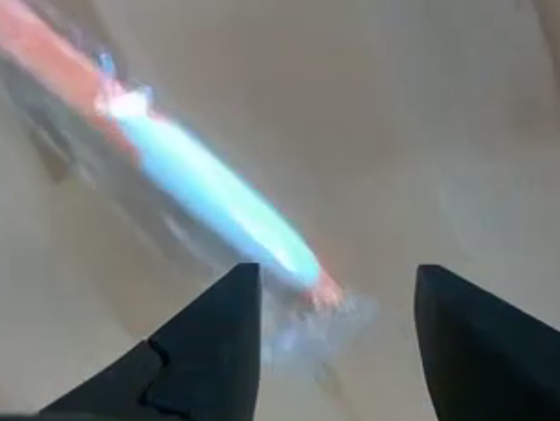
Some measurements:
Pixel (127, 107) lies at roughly fourteen centimetres from the camera.
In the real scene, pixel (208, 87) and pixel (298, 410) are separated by ten centimetres, point to point.
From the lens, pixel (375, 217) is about fifteen centimetres away.
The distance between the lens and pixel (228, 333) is seven centimetres.
